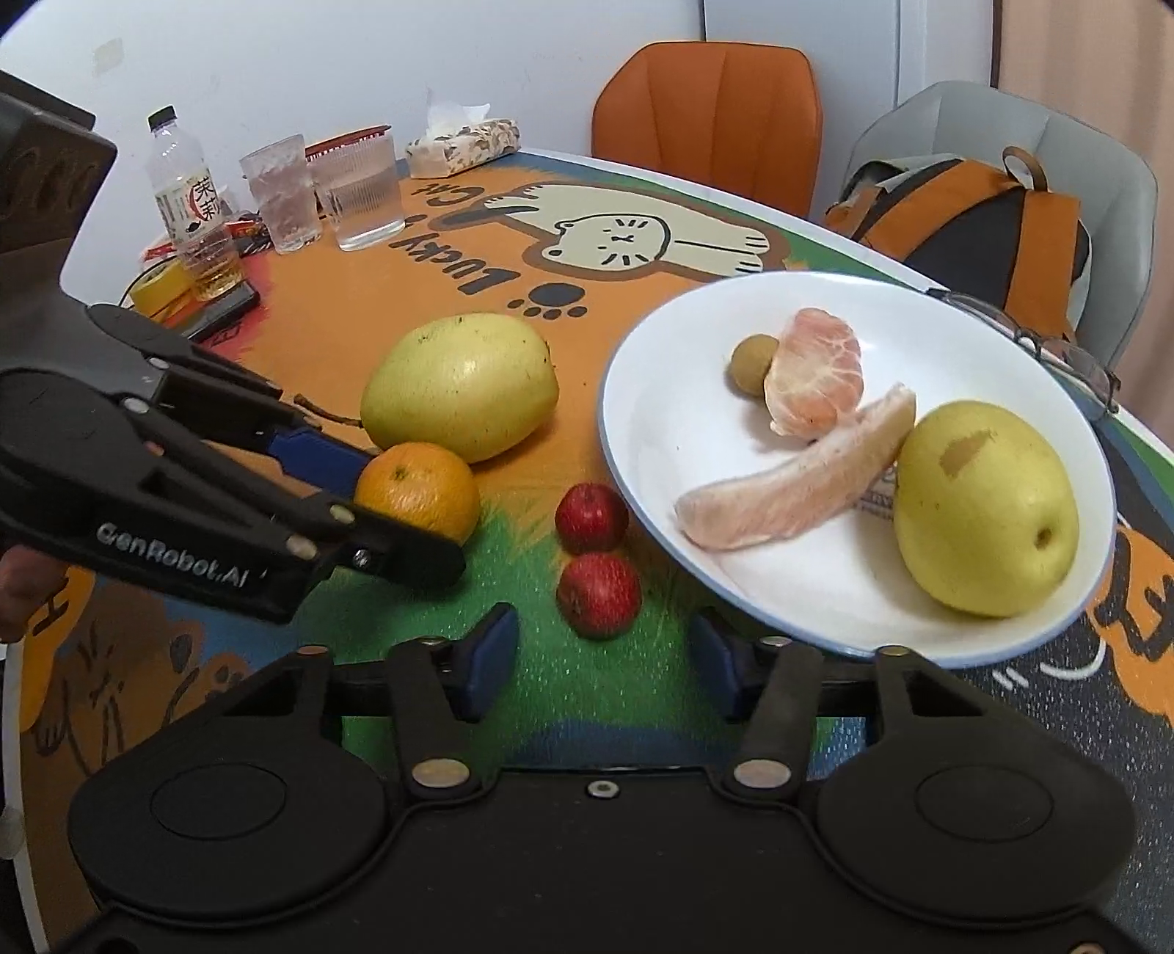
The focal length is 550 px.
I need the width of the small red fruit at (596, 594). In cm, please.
Around 2.6 cm.

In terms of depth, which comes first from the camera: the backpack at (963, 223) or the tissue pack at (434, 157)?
The backpack.

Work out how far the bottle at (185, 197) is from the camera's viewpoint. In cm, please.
Around 36.5 cm.

